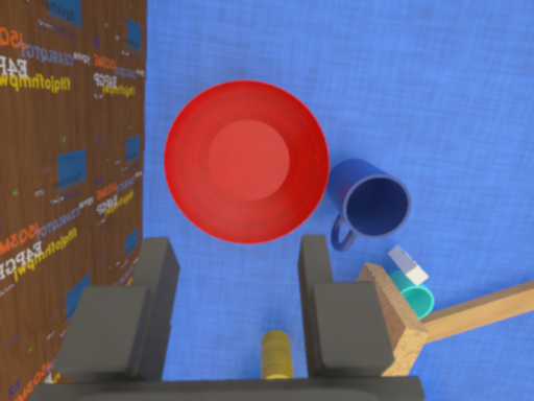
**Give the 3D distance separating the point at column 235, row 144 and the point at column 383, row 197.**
~19 cm

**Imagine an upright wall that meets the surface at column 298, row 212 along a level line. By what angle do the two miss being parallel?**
~39 deg

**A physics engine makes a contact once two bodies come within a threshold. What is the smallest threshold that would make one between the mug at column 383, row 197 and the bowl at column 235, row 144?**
~1 cm

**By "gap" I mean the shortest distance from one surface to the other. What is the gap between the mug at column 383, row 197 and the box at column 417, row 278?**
~7 cm

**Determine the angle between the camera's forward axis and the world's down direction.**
~17 deg

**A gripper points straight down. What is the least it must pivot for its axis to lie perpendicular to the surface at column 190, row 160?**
~42 deg

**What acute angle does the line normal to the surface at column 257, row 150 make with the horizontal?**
~90 deg

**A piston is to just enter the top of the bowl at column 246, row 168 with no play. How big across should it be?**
~18 cm

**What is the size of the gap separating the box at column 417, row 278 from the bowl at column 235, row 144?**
~13 cm

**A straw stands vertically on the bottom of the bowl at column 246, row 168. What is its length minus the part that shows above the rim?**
~4 cm

